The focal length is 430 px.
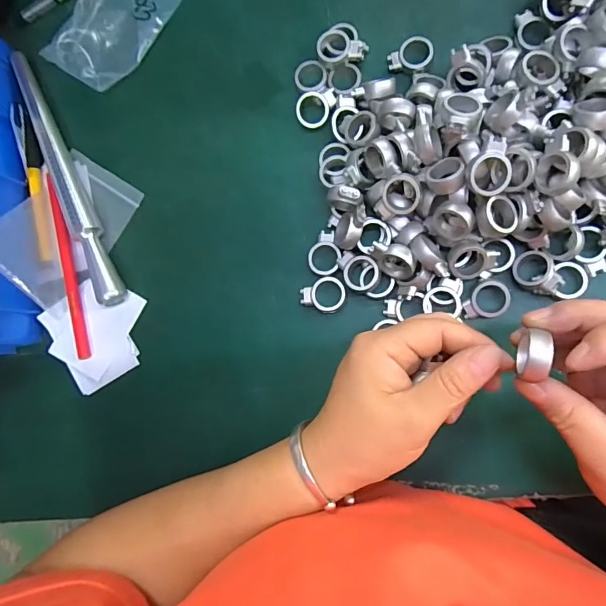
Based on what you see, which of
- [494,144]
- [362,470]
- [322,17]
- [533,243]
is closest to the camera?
[362,470]

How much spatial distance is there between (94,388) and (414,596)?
0.29m

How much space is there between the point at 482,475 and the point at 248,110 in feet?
1.08

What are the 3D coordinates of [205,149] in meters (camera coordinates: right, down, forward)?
(-0.078, -0.125, 0.362)

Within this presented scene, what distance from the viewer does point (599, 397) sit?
0.22 metres

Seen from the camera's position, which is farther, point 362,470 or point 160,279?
point 160,279

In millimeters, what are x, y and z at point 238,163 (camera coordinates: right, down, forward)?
(-51, -113, 356)

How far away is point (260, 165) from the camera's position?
0.35 m

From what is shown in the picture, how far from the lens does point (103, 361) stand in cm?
36.4

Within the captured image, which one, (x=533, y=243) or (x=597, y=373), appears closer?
(x=597, y=373)

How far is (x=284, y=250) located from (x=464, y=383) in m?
0.18

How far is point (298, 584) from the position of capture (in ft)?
0.60

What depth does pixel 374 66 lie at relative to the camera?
0.33 meters

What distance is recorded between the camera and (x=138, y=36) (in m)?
0.37

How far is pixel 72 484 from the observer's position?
0.37 meters

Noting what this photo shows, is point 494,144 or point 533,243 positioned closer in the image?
point 494,144

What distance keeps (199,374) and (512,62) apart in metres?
0.32

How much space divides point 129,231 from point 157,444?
0.566ft

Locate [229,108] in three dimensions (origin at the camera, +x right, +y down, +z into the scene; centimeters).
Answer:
(-5.8, -15.9, 36.0)

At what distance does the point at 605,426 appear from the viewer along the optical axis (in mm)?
192

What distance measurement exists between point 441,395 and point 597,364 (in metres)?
0.07

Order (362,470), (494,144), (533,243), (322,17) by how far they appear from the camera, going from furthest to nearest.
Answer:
(322,17), (533,243), (494,144), (362,470)

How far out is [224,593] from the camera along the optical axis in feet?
0.60
